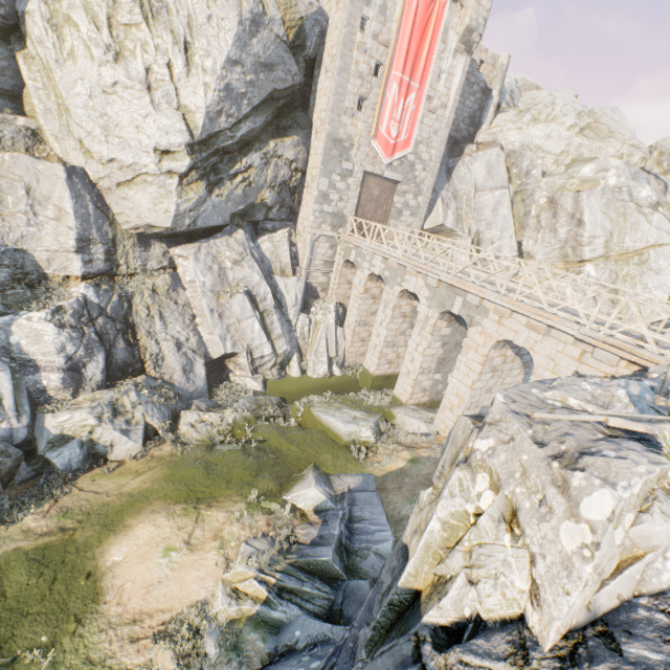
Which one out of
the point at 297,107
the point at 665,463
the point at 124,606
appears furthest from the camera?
the point at 297,107

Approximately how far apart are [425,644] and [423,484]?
9894mm

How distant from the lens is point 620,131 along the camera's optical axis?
90.8ft

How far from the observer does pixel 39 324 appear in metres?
12.9

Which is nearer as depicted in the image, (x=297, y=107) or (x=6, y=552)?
(x=6, y=552)

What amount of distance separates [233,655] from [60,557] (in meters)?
5.63

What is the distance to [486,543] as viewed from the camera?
10.5 ft

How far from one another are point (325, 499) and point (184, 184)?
15.3 meters

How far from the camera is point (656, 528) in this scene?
2.74 meters

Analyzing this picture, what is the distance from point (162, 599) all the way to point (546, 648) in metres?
9.17

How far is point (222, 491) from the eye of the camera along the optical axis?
10844 millimetres

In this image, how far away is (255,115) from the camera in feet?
57.4

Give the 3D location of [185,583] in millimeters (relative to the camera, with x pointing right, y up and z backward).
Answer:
(-3778, -6297, -8484)

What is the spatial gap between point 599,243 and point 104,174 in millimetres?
31141

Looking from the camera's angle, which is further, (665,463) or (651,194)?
(651,194)

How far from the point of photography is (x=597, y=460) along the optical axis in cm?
308

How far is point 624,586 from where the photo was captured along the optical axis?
2.69m

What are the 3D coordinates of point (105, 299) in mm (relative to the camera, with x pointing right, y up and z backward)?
(-10230, 1561, -14914)

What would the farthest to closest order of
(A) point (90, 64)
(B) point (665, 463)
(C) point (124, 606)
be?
(A) point (90, 64), (C) point (124, 606), (B) point (665, 463)

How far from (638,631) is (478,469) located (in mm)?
1669

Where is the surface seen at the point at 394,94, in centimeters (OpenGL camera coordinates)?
(346, 1404, -1958)

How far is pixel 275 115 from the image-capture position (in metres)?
19.2

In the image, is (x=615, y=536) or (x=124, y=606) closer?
(x=615, y=536)
